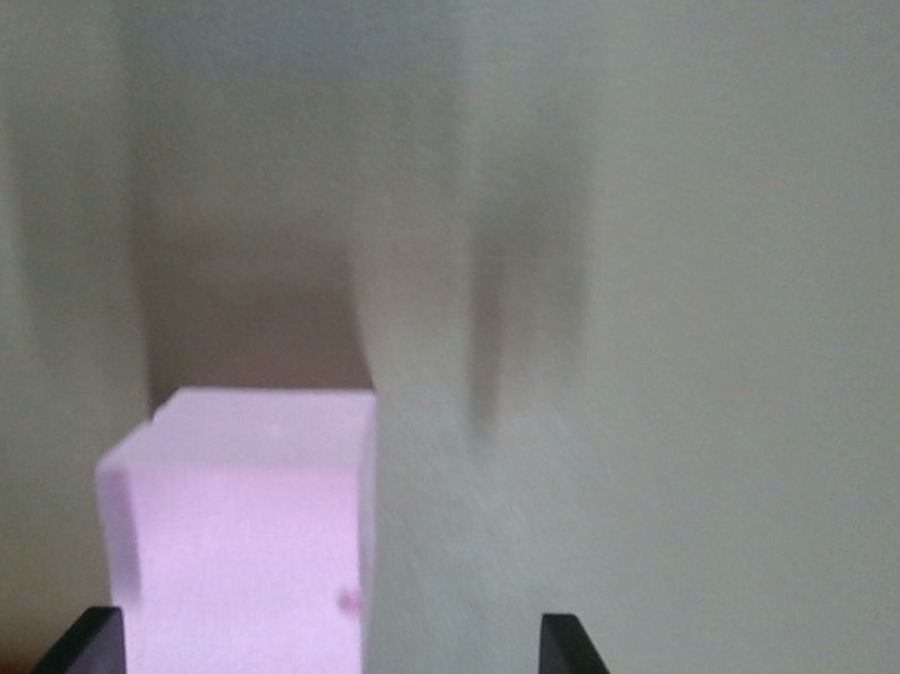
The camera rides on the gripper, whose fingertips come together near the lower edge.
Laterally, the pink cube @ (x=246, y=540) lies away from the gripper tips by 1.9 cm to the left.
